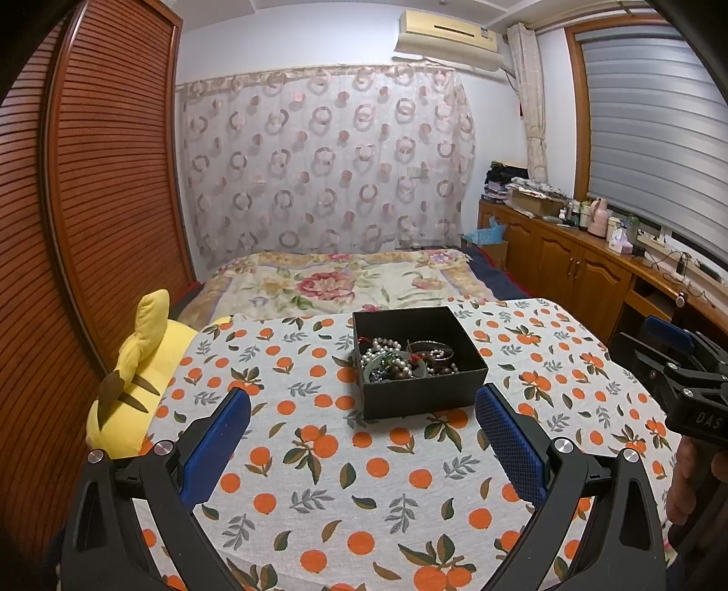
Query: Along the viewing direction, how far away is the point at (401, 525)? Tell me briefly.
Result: Somewhere near 177 millimeters.
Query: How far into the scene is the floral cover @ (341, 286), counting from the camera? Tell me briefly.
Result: 1203 millimeters.
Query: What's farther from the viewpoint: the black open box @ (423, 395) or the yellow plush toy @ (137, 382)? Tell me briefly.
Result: The yellow plush toy is the more distant one.
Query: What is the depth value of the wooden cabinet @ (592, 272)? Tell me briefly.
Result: Roughly 1117 millimeters from the viewpoint.
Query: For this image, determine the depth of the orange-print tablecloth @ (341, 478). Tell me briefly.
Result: Approximately 218 millimeters.
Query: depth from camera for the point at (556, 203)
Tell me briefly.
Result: 1460 millimeters.
